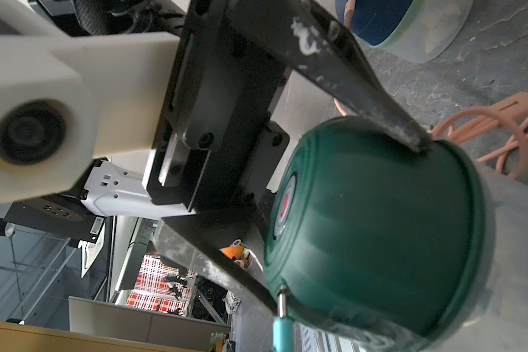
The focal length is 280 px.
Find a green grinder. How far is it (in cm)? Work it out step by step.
Position in the image: (374, 248)
Edges: (347, 337), (405, 147)
Apparent size = √((405 - 347)² + (337 - 147)²) = 199 px
True size ≈ 6.4 cm
Depth = focal length × true size / apparent size = 280 × 6.4 / 199 = 9.0 cm
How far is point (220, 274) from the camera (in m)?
0.133
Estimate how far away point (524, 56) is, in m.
0.203
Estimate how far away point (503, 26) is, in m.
0.227
